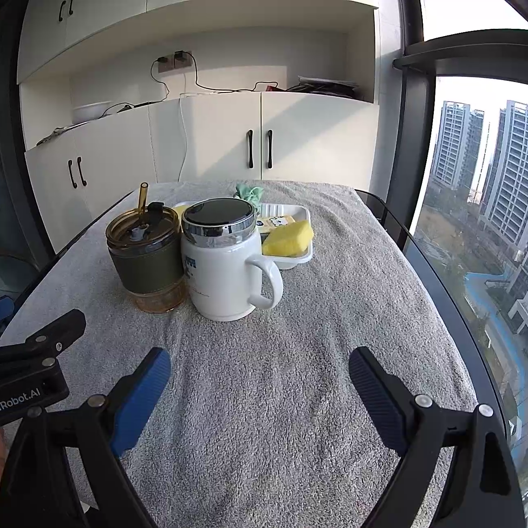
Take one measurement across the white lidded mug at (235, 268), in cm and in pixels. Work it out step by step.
True span ≈ 13.6 cm
Endpoints: (220, 197), (245, 316)
Apparent span = √((245 − 220)² + (316 − 197)²) = 122 px
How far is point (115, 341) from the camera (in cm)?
25.3
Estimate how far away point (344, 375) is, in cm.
22.3
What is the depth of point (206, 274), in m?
0.24
